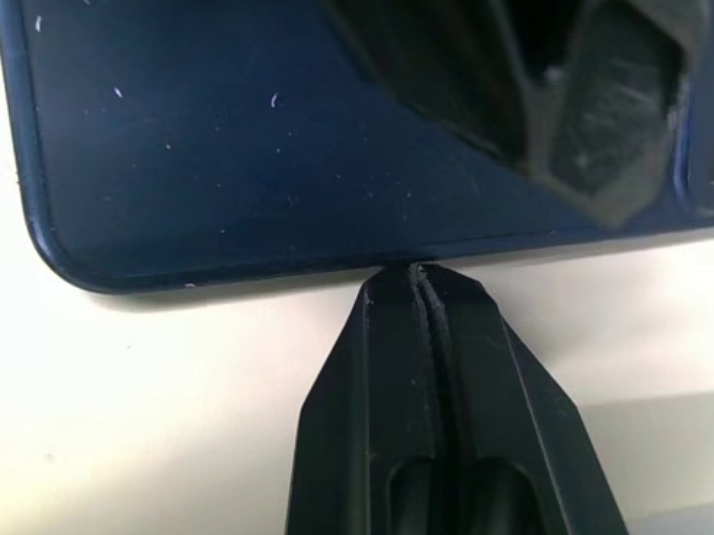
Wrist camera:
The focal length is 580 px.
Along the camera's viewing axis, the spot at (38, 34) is 2.9in out.
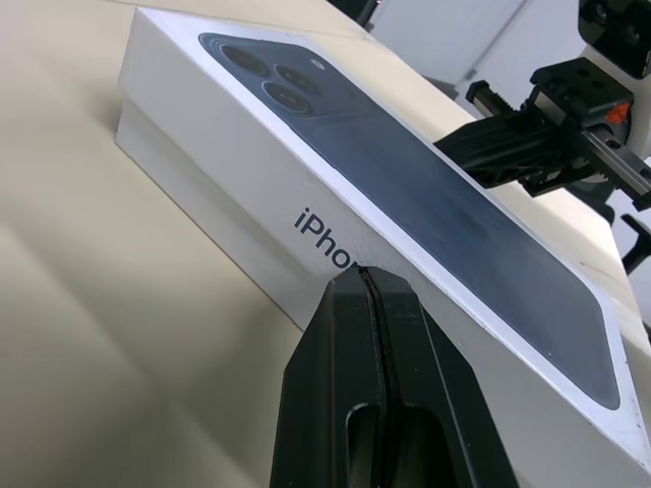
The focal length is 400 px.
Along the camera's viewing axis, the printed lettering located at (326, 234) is 4.1in out.
